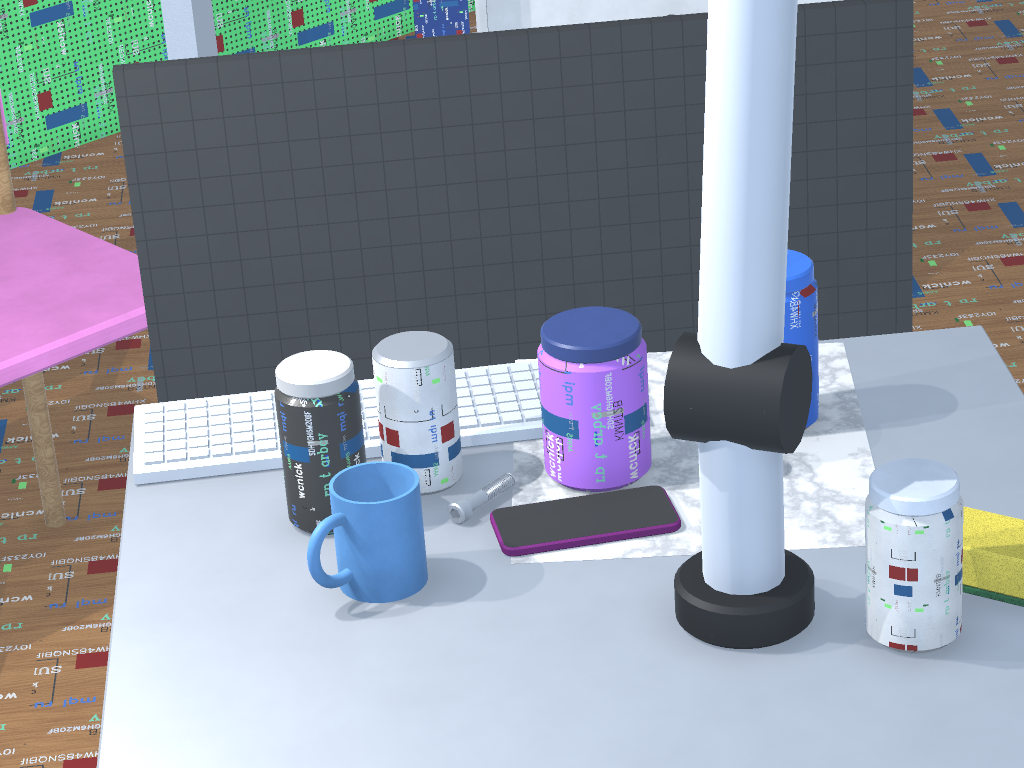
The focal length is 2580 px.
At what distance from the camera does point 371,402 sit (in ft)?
7.333

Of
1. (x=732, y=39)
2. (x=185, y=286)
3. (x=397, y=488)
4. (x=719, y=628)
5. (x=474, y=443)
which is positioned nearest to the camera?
(x=732, y=39)

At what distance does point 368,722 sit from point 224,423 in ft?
1.557

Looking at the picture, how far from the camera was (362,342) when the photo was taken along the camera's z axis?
104.31 inches

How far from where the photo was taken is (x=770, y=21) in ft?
5.680

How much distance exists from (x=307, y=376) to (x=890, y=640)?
498 millimetres

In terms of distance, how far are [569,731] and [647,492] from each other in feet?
1.090

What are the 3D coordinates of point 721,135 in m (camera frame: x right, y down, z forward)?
(0.143, -0.169, 1.758)

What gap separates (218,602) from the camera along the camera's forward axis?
197.8 centimetres

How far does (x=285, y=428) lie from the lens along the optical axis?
202.7 cm

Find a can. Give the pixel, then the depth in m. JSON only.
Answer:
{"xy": [419, 407], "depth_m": 2.073}

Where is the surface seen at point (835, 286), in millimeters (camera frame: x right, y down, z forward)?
(335, -101, 2668)

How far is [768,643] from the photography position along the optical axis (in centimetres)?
186.5

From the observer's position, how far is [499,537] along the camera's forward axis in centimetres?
202.6

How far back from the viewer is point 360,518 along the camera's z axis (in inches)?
76.03

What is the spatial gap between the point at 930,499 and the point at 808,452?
1.140 feet

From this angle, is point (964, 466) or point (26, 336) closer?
point (964, 466)

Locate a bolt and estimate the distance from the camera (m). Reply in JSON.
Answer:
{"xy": [478, 499], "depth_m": 2.072}

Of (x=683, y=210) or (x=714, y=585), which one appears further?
(x=683, y=210)
